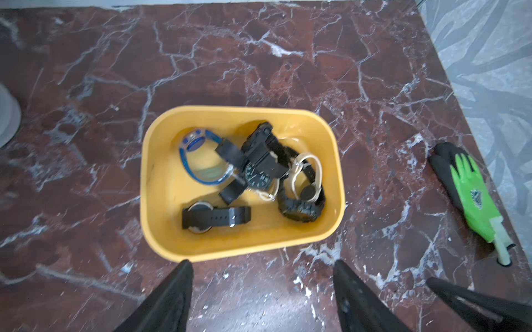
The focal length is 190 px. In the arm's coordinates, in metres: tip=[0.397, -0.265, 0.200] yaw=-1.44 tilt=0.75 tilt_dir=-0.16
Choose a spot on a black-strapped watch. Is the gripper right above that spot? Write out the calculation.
Black-strapped watch: at (202, 217)
Spot straight below the gripper: (233, 235)
Error right in the picture ≈ -0.040 m
Error up in the picture ≈ 0.022 m
Picture right, in the arm's axes = (cos(yaw), sin(yaw)) = (cos(-1.44), sin(-1.44)) = (0.130, -0.991)
Picture up, in the arm's axes = (-sin(yaw), cos(yaw)) = (0.991, 0.130)
Move = error right · picture right + error up · picture up = -0.040 · (0.130, -0.991) + 0.022 · (0.991, 0.130) = (0.017, 0.043) m
Goal = tip + move = (0.397, -0.265) + (0.017, 0.043) = (0.414, -0.222) m
Length of the move = √(0.017² + 0.043²) = 0.046 m
Lined up (within 0.02 m)? 0.046 ≥ 0.02, so no
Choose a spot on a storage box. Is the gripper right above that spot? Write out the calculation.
Storage box: at (170, 191)
Spot straight below the gripper: (233, 235)
Error right in the picture ≈ -0.086 m
Error up in the picture ≈ 0.055 m
Picture right, in the arm's axes = (cos(yaw), sin(yaw)) = (cos(-1.44), sin(-1.44)) = (0.130, -0.991)
Picture up, in the arm's axes = (-sin(yaw), cos(yaw)) = (0.991, 0.130)
Move = error right · picture right + error up · picture up = -0.086 · (0.130, -0.991) + 0.055 · (0.991, 0.130) = (0.043, 0.092) m
Goal = tip + move = (0.397, -0.265) + (0.043, 0.092) = (0.440, -0.173) m
Length of the move = √(0.043² + 0.092²) = 0.102 m
Lined up (within 0.02 m)? 0.102 ≥ 0.02, so no
